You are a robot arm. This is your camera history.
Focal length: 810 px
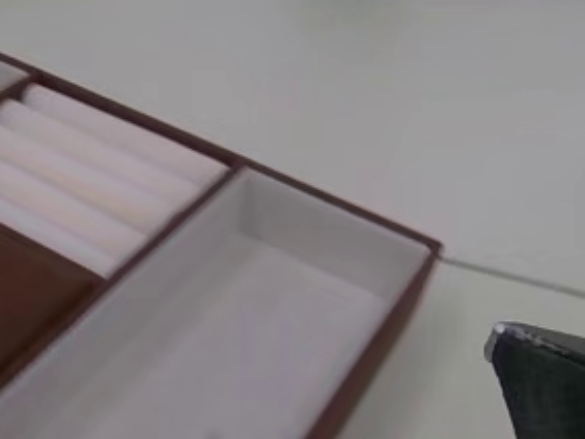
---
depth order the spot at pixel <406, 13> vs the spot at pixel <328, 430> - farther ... The spot at pixel <406, 13>.
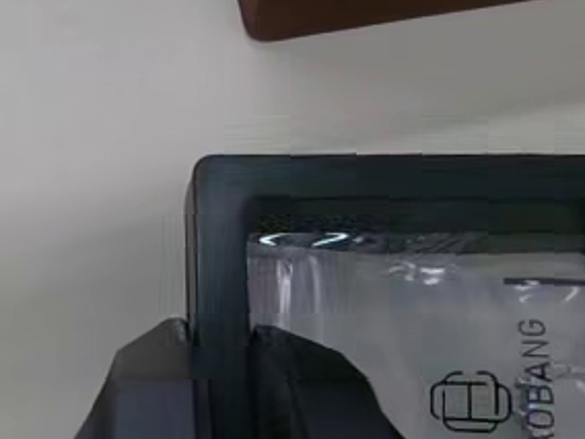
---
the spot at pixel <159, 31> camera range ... 13 centimetres.
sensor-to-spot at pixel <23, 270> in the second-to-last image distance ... 21 centimetres.
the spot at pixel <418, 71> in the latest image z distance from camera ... 14 centimetres.
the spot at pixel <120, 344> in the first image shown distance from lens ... 22 centimetres.
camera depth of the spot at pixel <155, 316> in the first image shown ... 24 centimetres.
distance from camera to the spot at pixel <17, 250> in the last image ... 11 centimetres.
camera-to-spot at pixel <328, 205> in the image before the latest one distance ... 25 centimetres.
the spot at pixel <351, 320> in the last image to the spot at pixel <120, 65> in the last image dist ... 6 centimetres.
